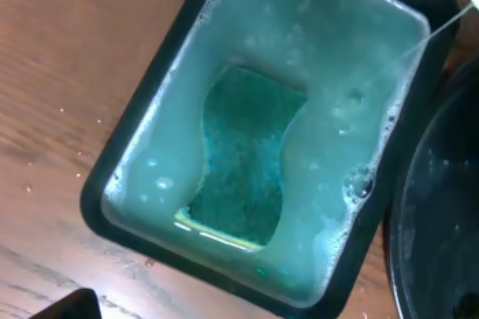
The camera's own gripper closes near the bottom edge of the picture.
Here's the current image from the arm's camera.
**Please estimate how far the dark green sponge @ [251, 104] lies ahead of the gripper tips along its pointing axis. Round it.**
9 in.

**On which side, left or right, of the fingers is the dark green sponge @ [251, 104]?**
Left.

